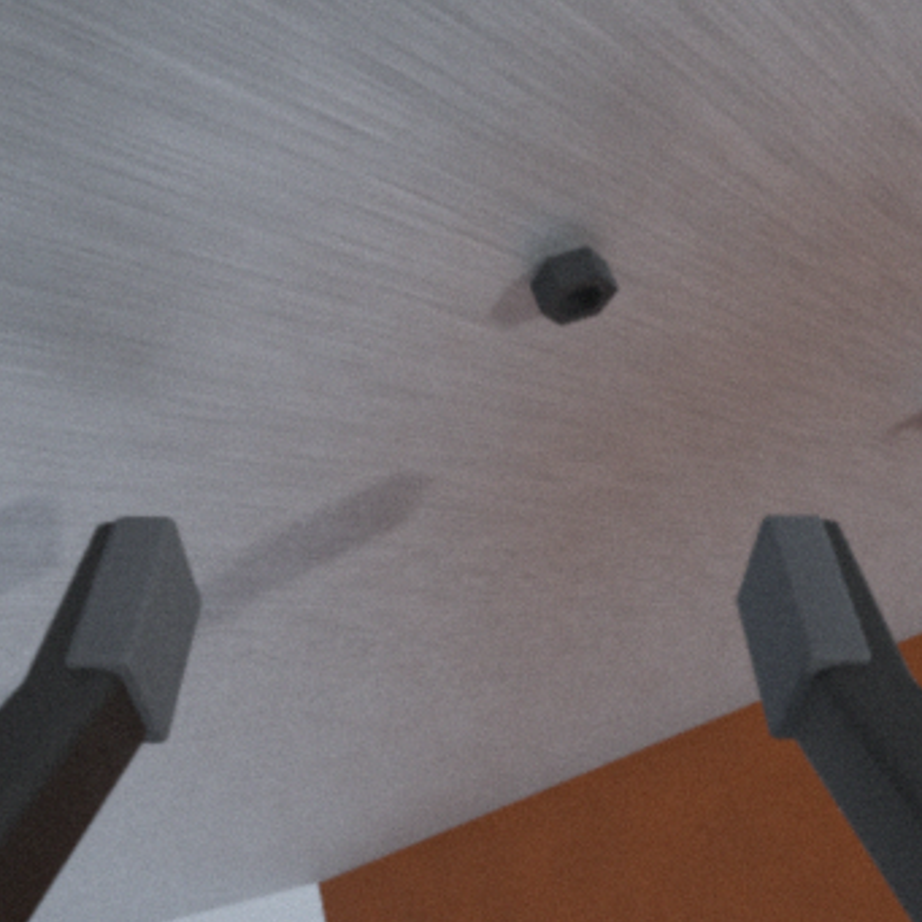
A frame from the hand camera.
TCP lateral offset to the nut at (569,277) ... 0.5 inches right
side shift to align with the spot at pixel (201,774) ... 3.9 inches left
